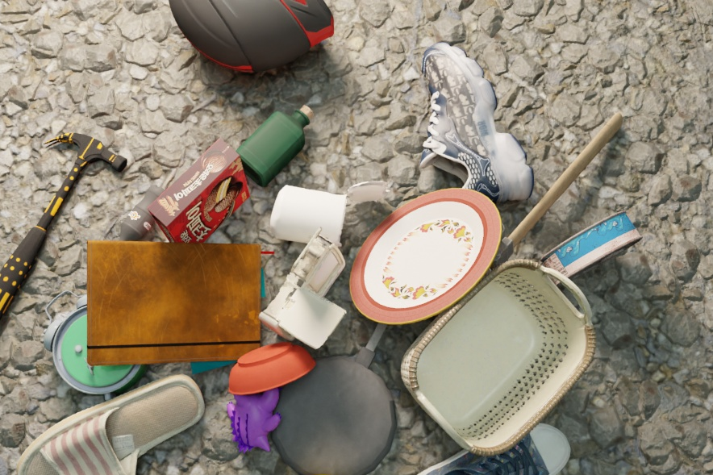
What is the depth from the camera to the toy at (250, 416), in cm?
99.9
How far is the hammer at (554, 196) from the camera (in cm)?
107.0
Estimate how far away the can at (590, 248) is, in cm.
102.1
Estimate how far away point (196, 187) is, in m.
1.006
